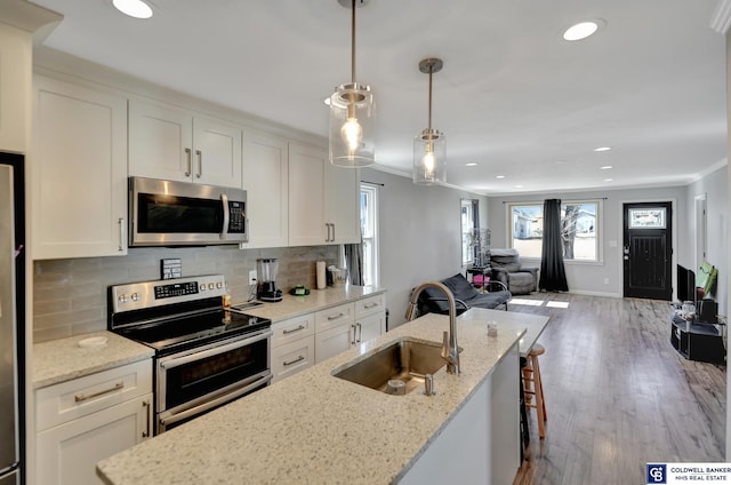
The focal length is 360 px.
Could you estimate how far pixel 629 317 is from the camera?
19.7 ft

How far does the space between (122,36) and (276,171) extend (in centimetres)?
139

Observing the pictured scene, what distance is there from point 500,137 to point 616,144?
1.36 metres

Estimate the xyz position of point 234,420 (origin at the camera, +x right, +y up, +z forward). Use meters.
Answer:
(-0.40, -0.54, 1.10)

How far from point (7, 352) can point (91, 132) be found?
3.80 feet

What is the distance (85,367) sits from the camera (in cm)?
159

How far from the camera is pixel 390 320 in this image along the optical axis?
195 inches

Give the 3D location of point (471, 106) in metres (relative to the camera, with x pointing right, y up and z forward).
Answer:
(0.76, 0.97, 2.57)

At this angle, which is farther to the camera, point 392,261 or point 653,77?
point 392,261

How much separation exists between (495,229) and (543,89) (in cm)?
722

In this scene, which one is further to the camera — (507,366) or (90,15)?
(507,366)

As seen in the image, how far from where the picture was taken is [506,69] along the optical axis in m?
1.97

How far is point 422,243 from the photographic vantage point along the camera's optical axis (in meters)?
5.85

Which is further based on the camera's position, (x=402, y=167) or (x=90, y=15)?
(x=402, y=167)

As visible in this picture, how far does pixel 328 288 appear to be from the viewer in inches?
143

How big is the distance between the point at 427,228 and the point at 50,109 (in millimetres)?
5025

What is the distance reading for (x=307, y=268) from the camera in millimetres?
3561

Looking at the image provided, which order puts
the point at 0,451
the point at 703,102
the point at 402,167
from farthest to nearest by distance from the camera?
the point at 402,167
the point at 703,102
the point at 0,451

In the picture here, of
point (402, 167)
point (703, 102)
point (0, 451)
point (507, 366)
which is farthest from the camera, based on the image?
point (402, 167)

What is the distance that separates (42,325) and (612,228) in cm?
914

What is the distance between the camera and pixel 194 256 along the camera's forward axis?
2.61 metres

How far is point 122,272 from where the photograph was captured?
2.24 metres

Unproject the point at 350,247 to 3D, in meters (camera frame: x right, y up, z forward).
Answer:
(-0.17, -0.06, 4.04)
